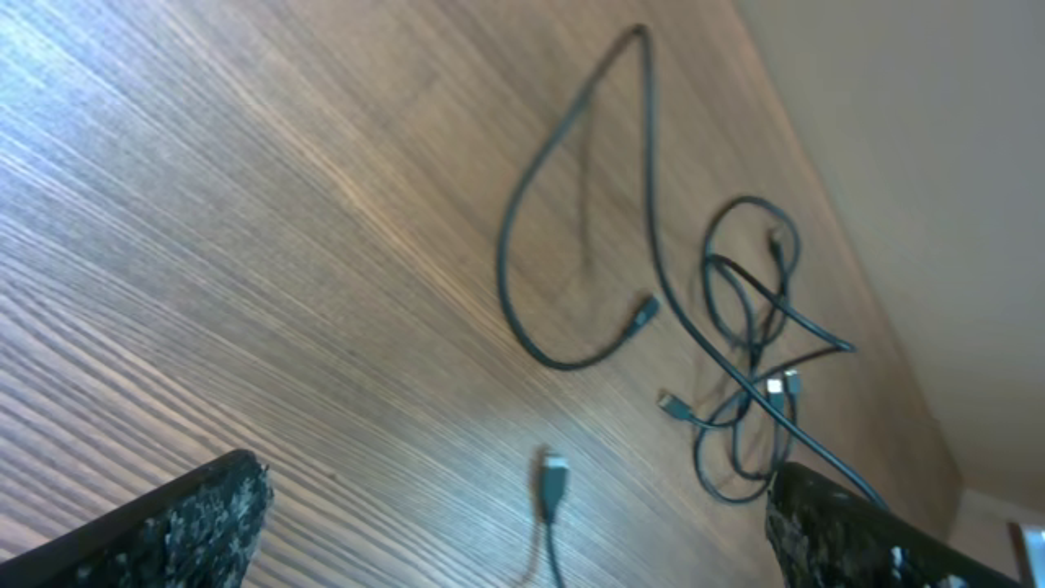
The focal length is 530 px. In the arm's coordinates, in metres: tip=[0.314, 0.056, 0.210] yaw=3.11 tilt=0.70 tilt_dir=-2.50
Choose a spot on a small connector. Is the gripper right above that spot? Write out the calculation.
Small connector: at (552, 474)
Going straight down, the gripper lands at: (290, 339)
Gap right in the image ≈ 0.182 m
Gap up in the image ≈ -0.113 m
Image right, in the arm's axes = (cos(yaw), sin(yaw)) = (cos(3.11), sin(3.11)) = (-1.000, 0.032)
Image up, in the arm's axes = (-sin(yaw), cos(yaw)) = (-0.032, -1.000)
Move = gap right × image right + gap up × image up = 0.182 × (-1.000, 0.032) + (-0.113) × (-0.032, -1.000) = (-0.178, 0.119) m
Target = tip + move = (0.314, 0.056) + (-0.178, 0.119) = (0.136, 0.175) m
Distance to move = √((-0.178)² + 0.119²) = 0.214 m
Lined up (within 0.02 m)? 0.214 ≥ 0.02, so no
